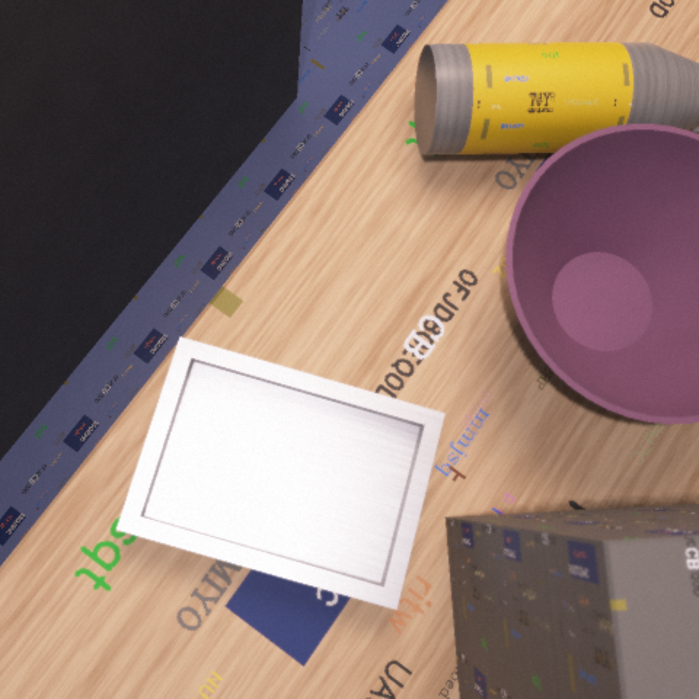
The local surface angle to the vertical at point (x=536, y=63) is 81°.
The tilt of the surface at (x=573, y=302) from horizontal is 0°.
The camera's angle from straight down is 12°.
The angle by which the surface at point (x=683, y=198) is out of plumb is 35°.
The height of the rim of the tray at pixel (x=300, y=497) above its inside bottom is 1.0 cm.
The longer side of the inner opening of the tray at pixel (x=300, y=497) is 9.8 cm.
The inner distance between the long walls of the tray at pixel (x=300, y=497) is 6.5 cm.
